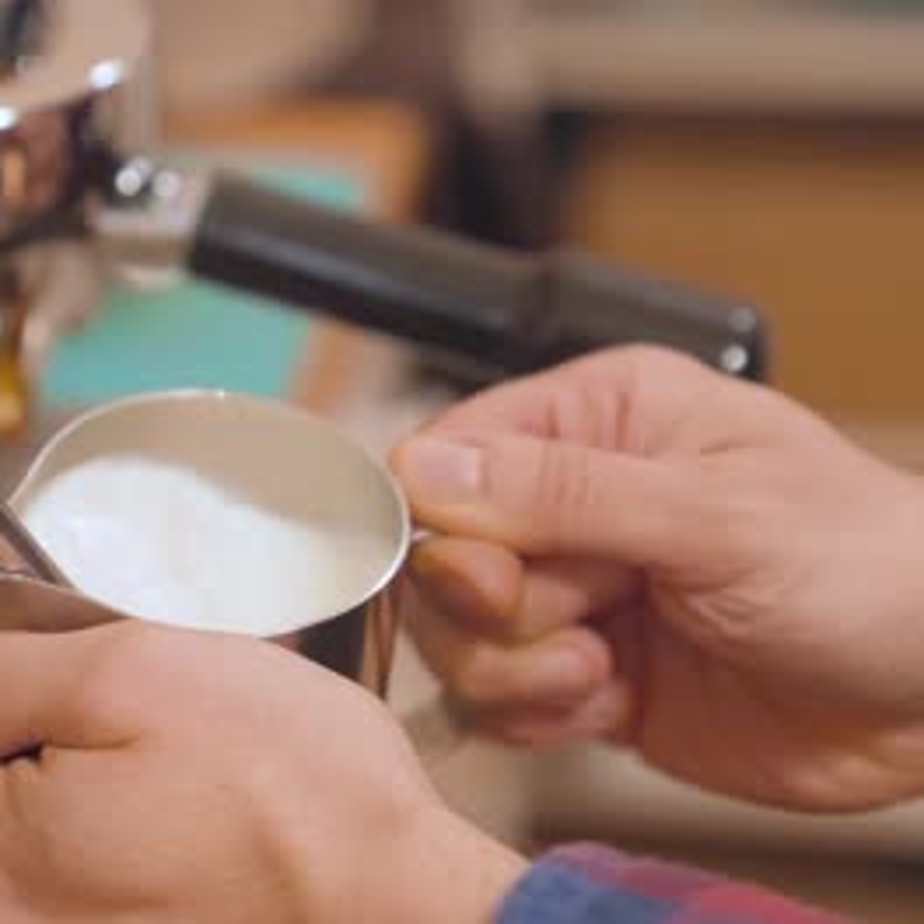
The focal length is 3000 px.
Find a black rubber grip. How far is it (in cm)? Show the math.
Position in the image: (463, 285)
Edges: (197, 236), (764, 348)
Size in the image = sqrt((764 - 197)^2 + (348 - 236)^2) = 578 px
Real size: about 12.4 cm
Depth = focal length * real size / size in the image = 3000 * 12.4 / 578 = 64.4 cm
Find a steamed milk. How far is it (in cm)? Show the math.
Position in the image: (197, 551)
Edges: (26, 509), (369, 589)
Size in the image = sqrt((369 - 26)^2 + (589 - 509)^2) = 352 px
Real size: about 6.8 cm
Depth = focal length * real size / size in the image = 3000 * 6.8 / 352 = 58.0 cm
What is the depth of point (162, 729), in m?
0.521
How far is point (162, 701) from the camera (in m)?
0.522
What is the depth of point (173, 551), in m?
0.581
